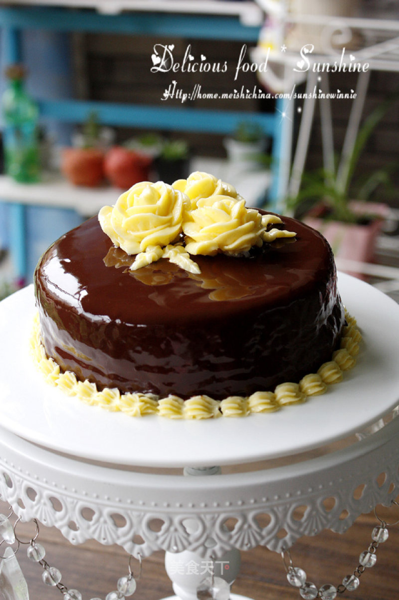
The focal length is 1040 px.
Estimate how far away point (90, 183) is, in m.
1.981
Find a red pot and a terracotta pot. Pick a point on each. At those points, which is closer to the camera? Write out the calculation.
Red pot: at (126, 167), depth ≈ 191.9 cm
Terracotta pot: at (353, 233), depth ≈ 163.3 cm
Comparison: 163.3 < 191.9
Answer: terracotta pot
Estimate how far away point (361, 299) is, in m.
1.095
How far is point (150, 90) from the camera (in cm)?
226.9
